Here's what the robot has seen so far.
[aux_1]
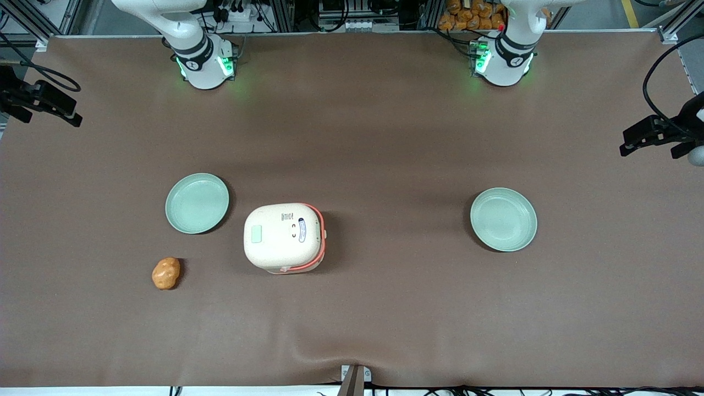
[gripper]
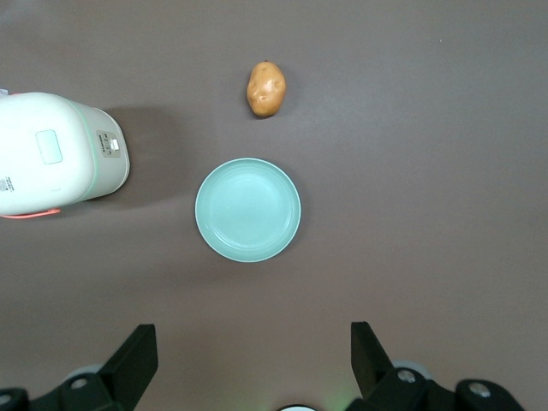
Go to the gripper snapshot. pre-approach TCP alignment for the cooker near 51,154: left 0.303 m and up 0.086 m
